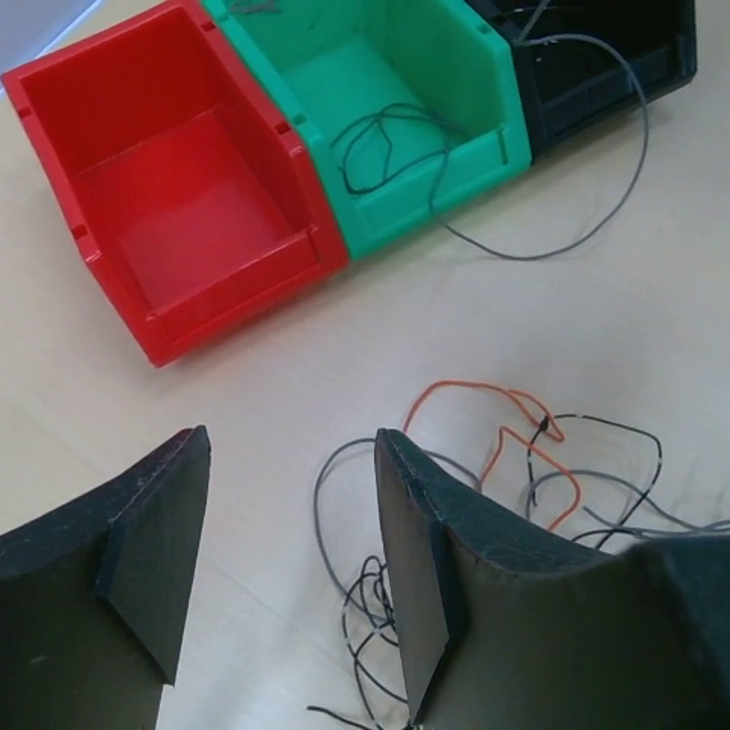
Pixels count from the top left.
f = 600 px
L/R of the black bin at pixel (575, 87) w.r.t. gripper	Right
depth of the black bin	13.2 in
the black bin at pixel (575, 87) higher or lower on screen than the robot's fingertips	Higher
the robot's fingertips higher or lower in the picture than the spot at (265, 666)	Higher
